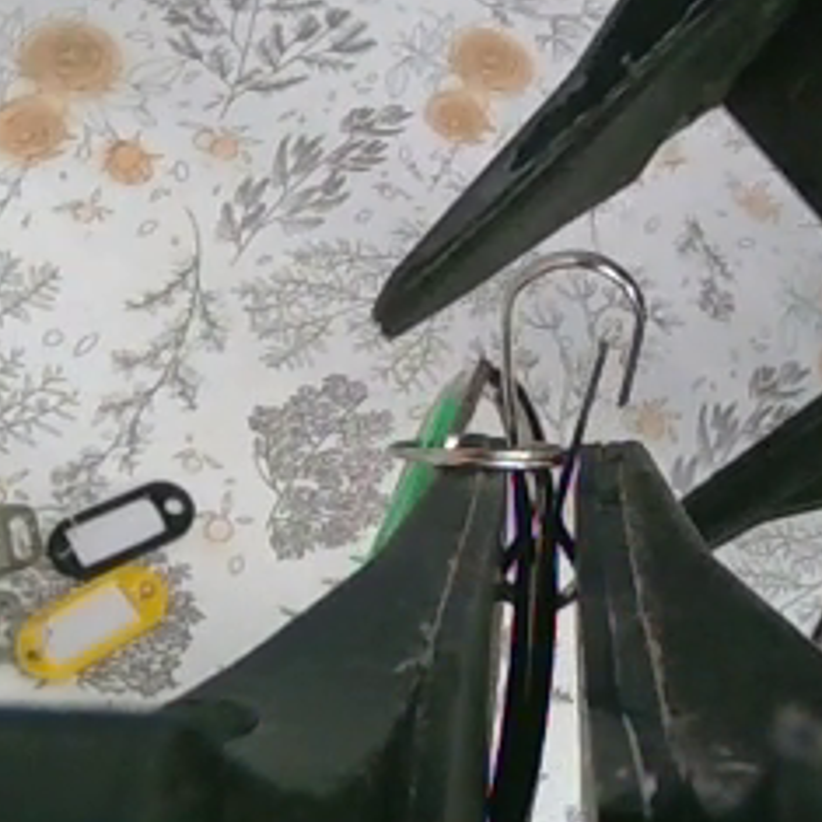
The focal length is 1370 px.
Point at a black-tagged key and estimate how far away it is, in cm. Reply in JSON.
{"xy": [106, 533], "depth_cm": 44.1}
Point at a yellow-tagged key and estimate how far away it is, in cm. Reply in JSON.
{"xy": [89, 624], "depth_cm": 42.2}
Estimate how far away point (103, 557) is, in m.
0.436
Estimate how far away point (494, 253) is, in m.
0.192
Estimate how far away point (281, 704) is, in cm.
7.6
